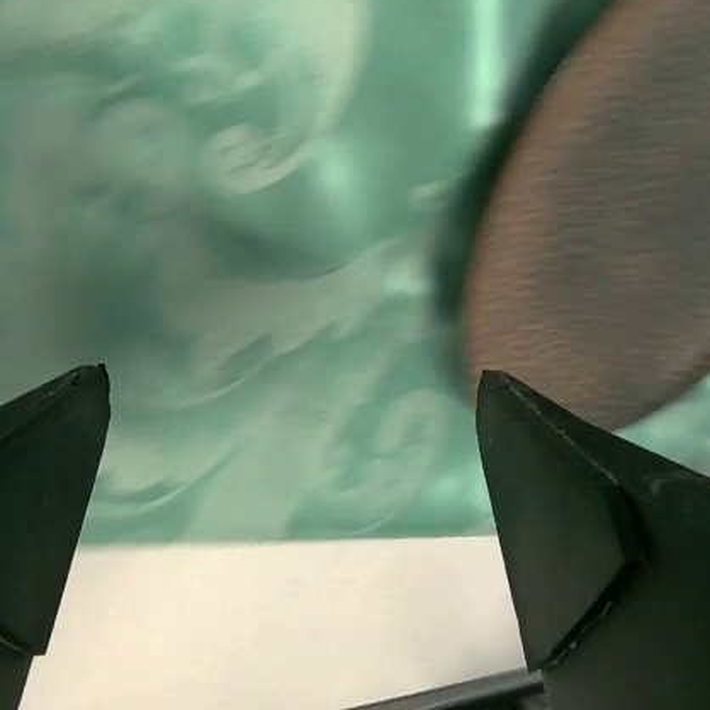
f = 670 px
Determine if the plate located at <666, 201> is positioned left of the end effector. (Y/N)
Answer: N
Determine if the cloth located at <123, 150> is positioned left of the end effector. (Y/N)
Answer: Y
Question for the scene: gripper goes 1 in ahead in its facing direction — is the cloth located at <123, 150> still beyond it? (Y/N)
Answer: Y
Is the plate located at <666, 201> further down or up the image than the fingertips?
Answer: up
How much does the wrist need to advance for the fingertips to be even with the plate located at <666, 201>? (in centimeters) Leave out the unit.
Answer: 12.4
